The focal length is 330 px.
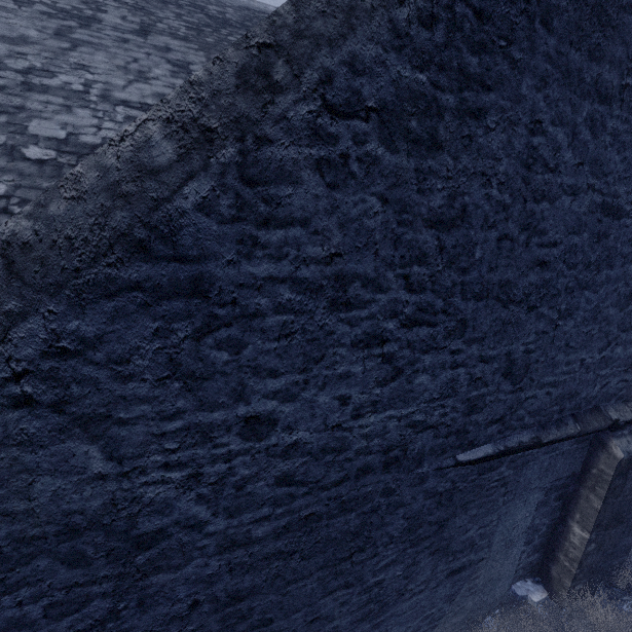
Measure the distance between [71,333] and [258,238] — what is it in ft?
3.09

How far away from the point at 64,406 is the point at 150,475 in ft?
1.92

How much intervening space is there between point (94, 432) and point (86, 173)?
47.1 inches

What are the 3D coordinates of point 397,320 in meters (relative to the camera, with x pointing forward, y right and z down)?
(2.20, 0.54, 0.03)

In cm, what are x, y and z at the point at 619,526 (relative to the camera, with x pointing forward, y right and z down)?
(421, 386, 268)

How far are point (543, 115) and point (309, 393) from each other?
2.43 metres

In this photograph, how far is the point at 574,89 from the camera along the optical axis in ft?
7.46

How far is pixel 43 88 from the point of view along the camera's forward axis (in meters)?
3.72

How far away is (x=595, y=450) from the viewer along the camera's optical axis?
397 centimetres

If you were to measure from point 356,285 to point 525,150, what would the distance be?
5.06 ft

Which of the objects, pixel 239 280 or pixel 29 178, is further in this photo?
pixel 29 178

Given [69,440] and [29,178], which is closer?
[69,440]

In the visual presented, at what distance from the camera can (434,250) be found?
2.16 m

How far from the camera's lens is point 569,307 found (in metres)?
3.00

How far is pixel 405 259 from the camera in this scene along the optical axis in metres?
2.09

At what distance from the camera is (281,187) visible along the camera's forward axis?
1.64m

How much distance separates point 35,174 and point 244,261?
295cm

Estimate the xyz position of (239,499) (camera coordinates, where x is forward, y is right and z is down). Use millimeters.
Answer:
(2095, -484, 1168)

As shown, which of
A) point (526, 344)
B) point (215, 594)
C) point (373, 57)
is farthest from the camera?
point (526, 344)

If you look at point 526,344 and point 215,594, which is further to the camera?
point 526,344

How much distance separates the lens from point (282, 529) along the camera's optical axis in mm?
2326

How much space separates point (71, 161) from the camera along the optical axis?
10.9 ft

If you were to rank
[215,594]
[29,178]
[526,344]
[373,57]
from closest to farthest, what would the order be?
1. [373,57]
2. [215,594]
3. [526,344]
4. [29,178]
